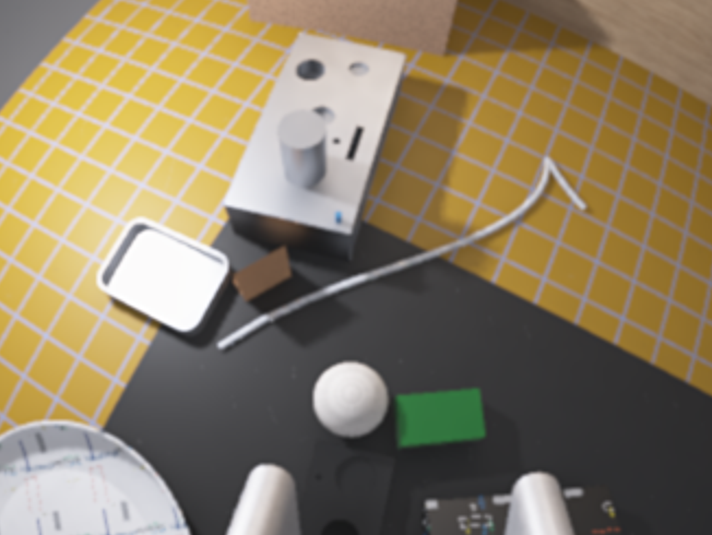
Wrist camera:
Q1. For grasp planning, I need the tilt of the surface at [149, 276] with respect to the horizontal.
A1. 0 deg.

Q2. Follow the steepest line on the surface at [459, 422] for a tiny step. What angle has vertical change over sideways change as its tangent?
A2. 0 deg.

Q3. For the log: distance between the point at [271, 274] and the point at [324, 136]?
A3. 12 cm.

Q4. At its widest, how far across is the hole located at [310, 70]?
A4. 3 cm.

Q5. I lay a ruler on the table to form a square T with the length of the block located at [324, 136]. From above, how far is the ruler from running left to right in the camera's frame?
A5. 11 deg.

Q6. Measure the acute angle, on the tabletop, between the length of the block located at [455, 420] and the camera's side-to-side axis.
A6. 4 deg.

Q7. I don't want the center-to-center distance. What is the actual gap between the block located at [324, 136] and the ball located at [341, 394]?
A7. 10 cm.

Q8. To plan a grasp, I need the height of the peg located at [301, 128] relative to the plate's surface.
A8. 6 cm.

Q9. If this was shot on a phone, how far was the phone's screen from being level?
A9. 23 deg.

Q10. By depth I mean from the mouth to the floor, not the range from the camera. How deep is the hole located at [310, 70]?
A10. 2 cm.

